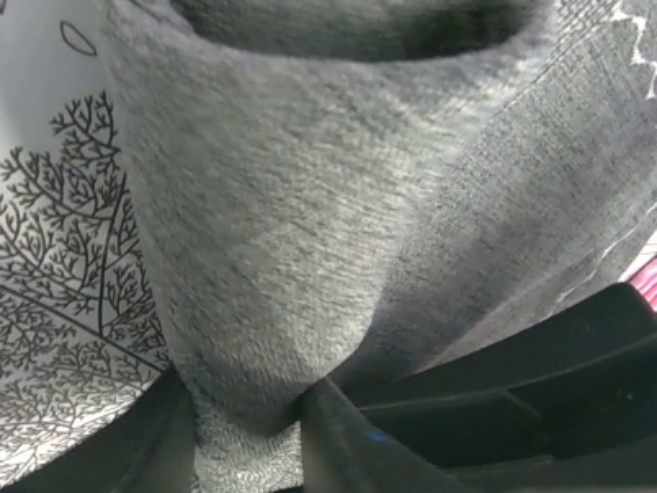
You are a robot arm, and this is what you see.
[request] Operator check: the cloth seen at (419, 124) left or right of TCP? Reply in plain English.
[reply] The cloth seen at (419, 124) is positioned to the gripper's right.
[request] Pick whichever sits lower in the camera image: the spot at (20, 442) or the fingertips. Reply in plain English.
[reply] The spot at (20, 442) is lower in the camera image.
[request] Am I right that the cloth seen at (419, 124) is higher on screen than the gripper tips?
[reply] Yes.
